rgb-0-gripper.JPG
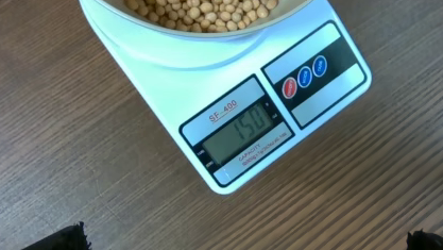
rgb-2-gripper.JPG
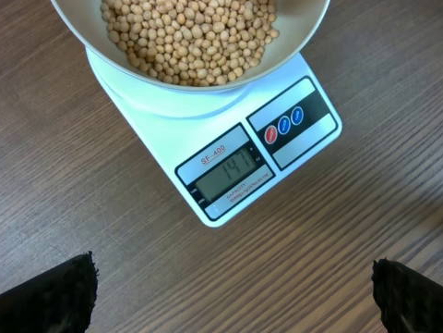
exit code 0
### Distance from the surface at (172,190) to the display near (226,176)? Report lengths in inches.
around 2.0 inches

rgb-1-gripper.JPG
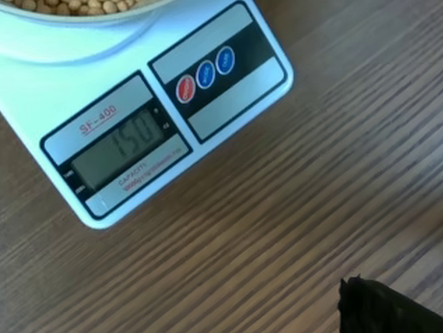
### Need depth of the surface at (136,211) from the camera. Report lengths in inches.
around 10.5 inches

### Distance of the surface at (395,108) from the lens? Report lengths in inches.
around 12.6 inches

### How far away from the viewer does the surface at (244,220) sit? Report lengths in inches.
around 11.4 inches

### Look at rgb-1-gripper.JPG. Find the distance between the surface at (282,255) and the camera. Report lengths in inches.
around 11.7 inches

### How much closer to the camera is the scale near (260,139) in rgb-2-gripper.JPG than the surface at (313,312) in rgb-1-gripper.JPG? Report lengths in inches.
2.1 inches

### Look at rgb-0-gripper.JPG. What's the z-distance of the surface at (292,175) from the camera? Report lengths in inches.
around 10.6 inches

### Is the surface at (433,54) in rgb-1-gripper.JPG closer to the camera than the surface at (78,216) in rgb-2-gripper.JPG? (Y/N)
N

